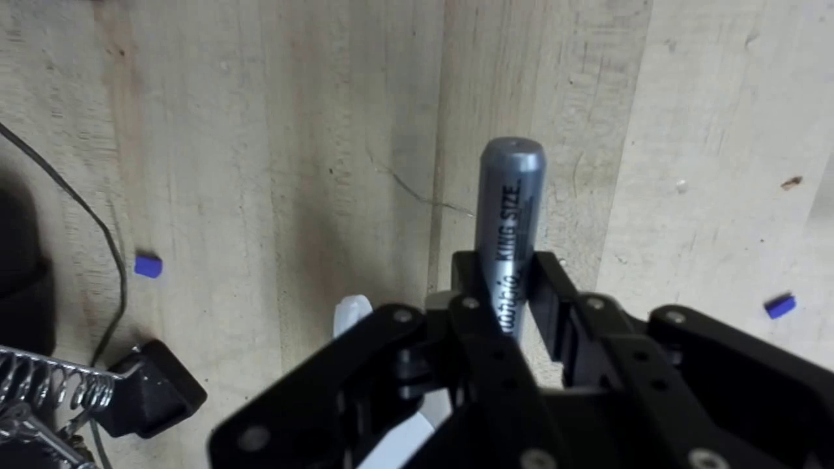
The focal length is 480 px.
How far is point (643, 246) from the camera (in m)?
0.25
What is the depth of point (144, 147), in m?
0.27
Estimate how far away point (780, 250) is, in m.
0.24
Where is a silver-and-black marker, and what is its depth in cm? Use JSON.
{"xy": [513, 163], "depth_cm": 14.6}
